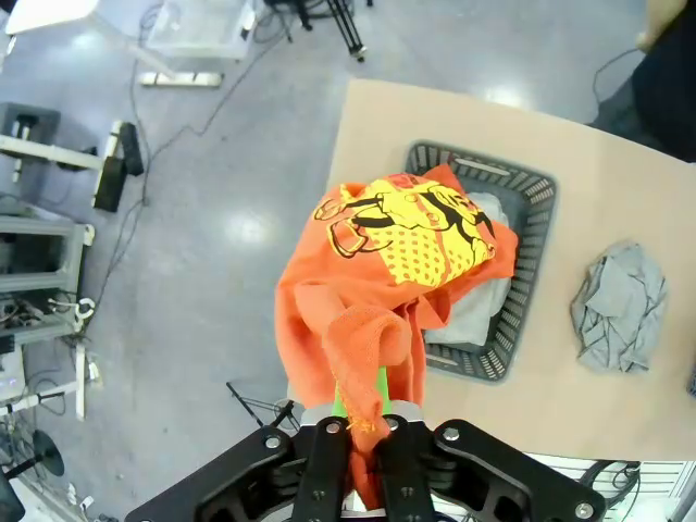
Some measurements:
Point (573,288) is how far from the camera?
=> 0.60 meters.
distance point (634,303) and point (676,171)
=> 0.28 meters.
Say how far point (25,249) is from point (171,482).
=> 1.51 meters.
If I'm looking through this camera, how far away is point (171,482)?
=> 1.76 meters.
How far does point (676,171) lie from the point of view of this shot?
=> 0.54 meters.
Can you tell how far point (41,70) is from the camera?
=> 1.96 meters.
Find the depth of point (25,249).
=> 1.66 meters.
Say the depth of point (634,303).
=> 0.55 meters.
